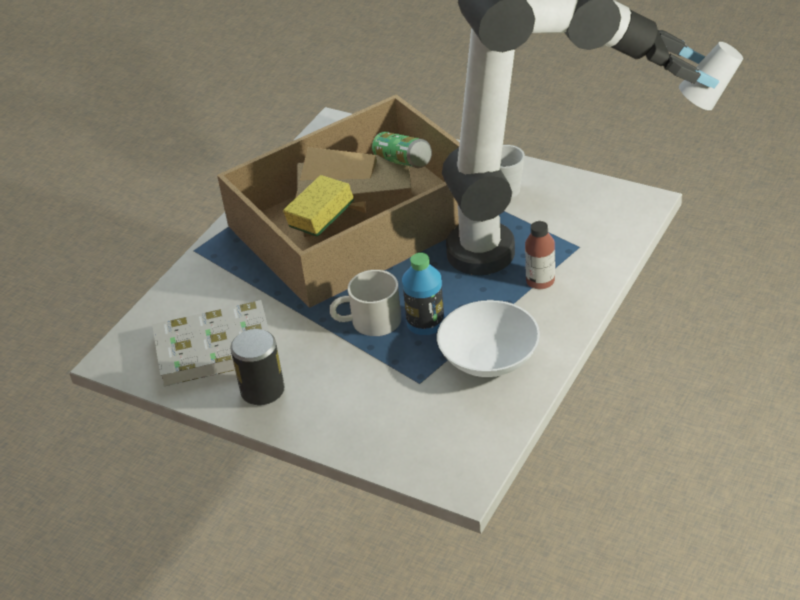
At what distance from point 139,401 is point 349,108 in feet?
7.62

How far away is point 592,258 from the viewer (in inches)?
97.42

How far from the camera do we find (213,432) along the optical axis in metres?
2.26

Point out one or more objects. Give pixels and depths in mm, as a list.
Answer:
- sponge (318, 205): 2440 mm
- book (203, 341): 2357 mm

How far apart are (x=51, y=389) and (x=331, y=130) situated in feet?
4.50

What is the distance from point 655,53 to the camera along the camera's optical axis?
90.80 inches

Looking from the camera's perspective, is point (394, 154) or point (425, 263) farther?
point (394, 154)

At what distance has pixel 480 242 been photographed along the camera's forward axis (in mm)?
2441

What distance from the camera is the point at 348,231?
7.860 feet

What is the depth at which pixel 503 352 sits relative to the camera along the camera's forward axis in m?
2.31

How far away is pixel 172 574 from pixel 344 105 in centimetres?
187.7

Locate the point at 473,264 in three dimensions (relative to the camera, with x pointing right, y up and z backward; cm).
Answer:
(13.0, 6.3, -244.3)

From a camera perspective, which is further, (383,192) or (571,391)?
(571,391)

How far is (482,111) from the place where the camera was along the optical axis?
2.27 metres

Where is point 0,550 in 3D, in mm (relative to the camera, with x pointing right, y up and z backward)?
(-932, -585, -3236)

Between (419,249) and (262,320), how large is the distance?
33.0 centimetres

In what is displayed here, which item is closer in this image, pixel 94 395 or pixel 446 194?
pixel 446 194

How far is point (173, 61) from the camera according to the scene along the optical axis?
478.9 cm
